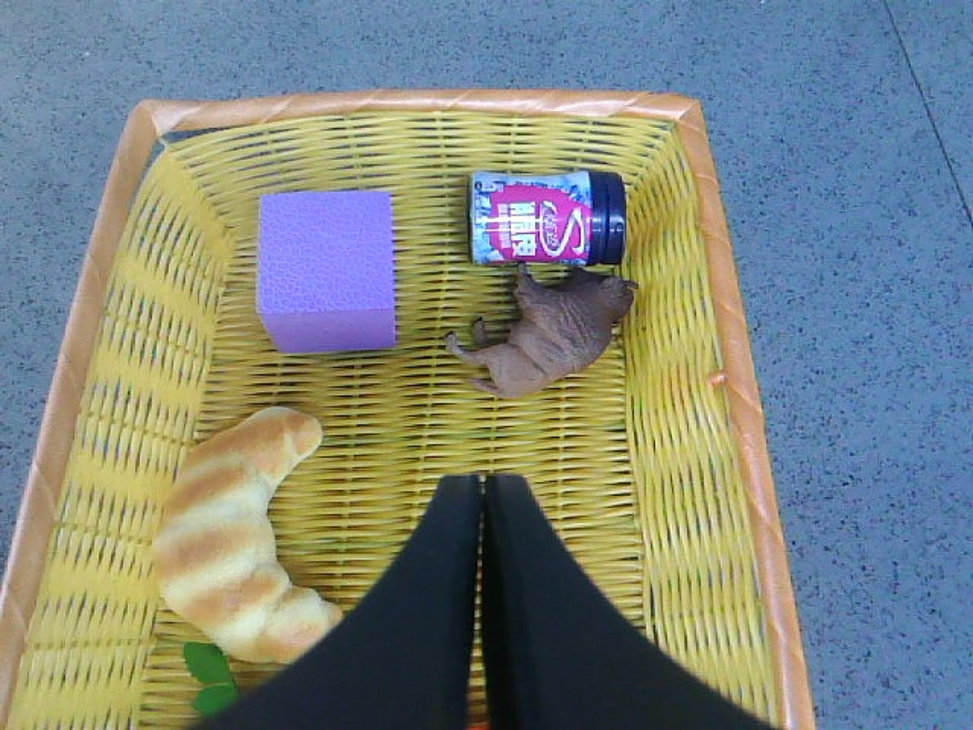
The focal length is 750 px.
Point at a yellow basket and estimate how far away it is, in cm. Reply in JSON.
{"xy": [640, 452], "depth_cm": 36.1}
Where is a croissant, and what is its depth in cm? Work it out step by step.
Pixel: (224, 581)
Edges: (231, 428), (254, 661)
Size in pixels = sqrt((254 - 231)^2 + (661 - 428)^2) = 234 px
Physical size ≈ 10.0 cm
Depth = focal length * physical size / size in pixels = 750 * 10.0 / 234 = 32.1 cm
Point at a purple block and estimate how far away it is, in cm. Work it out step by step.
Pixel: (326, 257)
Edges: (322, 193), (327, 351)
Size in pixels = sqrt((327 - 322)^2 + (351 - 193)^2) = 158 px
Physical size ≈ 7.7 cm
Depth = focal length * physical size / size in pixels = 750 * 7.7 / 158 = 36.6 cm
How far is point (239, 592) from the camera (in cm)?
30.7
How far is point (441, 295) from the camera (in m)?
0.40
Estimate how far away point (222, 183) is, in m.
0.39
